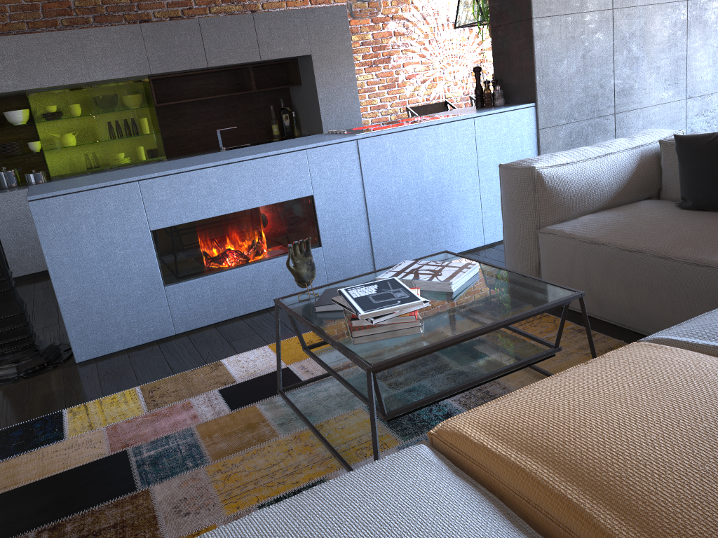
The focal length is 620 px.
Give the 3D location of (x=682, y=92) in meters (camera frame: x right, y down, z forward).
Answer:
(2.34, -1.31, 4.50)

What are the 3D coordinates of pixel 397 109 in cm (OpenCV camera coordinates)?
(42, -181, 687)

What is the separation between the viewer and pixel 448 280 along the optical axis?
83.0 inches

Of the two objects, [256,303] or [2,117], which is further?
[2,117]

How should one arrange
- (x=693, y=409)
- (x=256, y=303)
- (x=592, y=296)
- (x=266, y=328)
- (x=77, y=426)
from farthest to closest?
(x=256, y=303) → (x=266, y=328) → (x=592, y=296) → (x=77, y=426) → (x=693, y=409)

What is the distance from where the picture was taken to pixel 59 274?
9.57 ft

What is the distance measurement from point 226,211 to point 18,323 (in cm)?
114

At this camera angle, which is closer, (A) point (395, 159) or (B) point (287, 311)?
(B) point (287, 311)

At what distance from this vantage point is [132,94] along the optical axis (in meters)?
5.31

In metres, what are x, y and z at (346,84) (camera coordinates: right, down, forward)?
(-0.12, -1.76, 5.80)

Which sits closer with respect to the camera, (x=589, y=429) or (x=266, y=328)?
(x=589, y=429)

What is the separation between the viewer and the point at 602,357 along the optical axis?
161 cm

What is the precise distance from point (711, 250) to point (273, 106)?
4.82m

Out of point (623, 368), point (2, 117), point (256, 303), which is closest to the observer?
point (623, 368)

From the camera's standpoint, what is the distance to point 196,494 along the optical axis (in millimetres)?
1876

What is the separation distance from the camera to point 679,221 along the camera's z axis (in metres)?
2.54

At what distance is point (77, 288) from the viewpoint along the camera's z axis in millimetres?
2965

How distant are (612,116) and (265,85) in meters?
3.36

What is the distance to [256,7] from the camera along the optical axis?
598 centimetres

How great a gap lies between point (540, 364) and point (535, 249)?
76 centimetres

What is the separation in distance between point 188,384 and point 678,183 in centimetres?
242

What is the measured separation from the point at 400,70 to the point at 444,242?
11.7 feet

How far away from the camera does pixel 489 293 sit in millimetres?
2027
